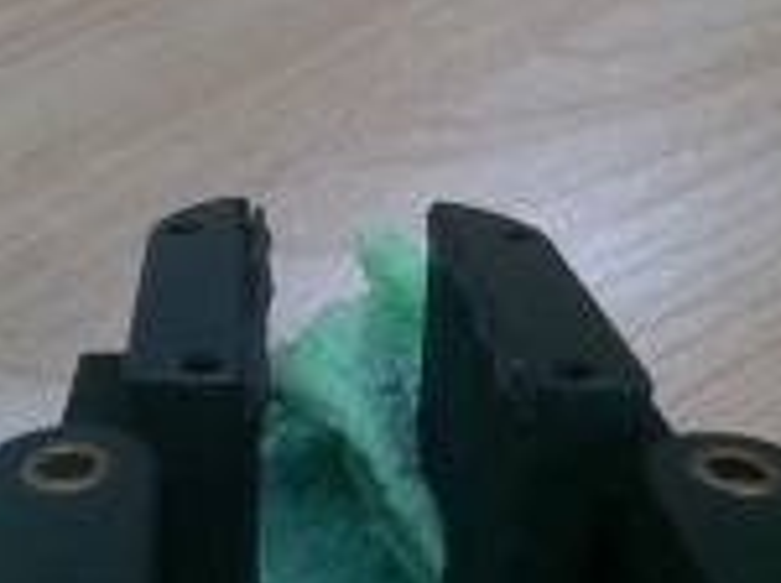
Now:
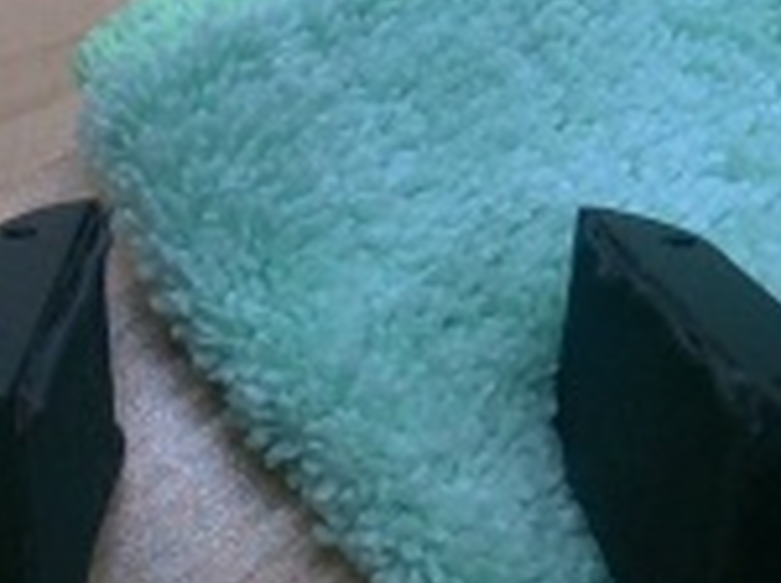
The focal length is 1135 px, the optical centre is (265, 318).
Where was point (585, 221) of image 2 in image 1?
on the gripper
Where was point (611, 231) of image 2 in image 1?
on the gripper
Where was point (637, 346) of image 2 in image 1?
on the gripper
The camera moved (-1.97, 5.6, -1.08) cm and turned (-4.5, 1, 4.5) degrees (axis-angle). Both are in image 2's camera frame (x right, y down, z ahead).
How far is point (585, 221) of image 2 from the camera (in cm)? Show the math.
Same point in image 1: it moves with the camera, so can't triangulate
Estimated depth ≈ 9.4 cm
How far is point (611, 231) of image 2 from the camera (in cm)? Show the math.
Same point in image 1: it moves with the camera, so can't triangulate
Estimated depth ≈ 9.1 cm
